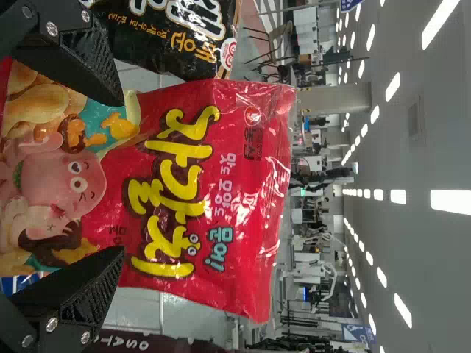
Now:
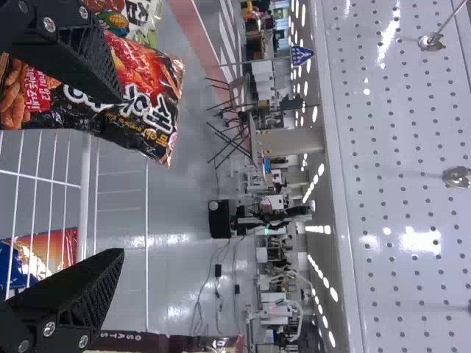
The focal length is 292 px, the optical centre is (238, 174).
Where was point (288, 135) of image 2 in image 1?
[331, 92]
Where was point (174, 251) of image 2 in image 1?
hidden
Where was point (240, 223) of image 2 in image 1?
hidden
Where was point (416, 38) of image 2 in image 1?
out of view
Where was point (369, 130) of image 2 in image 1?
out of view
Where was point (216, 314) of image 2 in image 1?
hidden
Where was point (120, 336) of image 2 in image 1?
[119, 341]
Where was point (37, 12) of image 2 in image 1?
on the gripper
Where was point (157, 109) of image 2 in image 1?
out of view
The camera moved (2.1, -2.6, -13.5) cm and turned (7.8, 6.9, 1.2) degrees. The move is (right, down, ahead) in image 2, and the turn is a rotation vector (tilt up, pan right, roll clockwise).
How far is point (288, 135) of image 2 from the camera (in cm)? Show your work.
In image 1: (331, 92)
Lens distortion: small
Without the rotation = (331, 92) rotated by (-7.8, -6.9, -1.2) degrees = (290, 134)
Shift in x = 290 - 288 = 2 px, too small to triangulate
Estimated depth ~ 565.0 cm
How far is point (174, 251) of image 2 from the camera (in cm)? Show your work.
In image 1: hidden, so can't triangulate
Estimated depth ~ 289.0 cm
